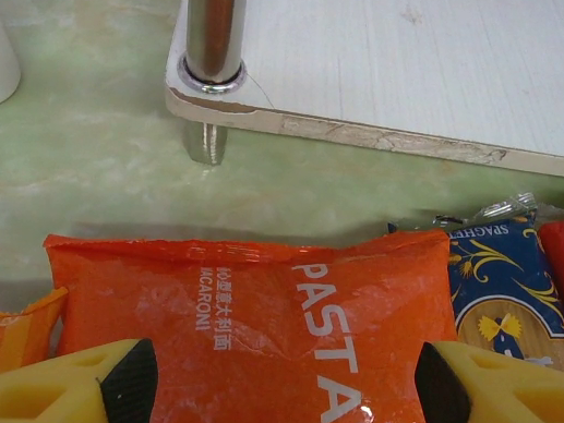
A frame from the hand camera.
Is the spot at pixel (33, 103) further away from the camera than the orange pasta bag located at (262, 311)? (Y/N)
Y
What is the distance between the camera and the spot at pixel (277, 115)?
About 19.7 cm
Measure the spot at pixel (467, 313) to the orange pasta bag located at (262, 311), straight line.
About 10.3 cm
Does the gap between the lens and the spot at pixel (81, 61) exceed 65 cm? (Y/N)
N
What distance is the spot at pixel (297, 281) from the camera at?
About 18.2 cm
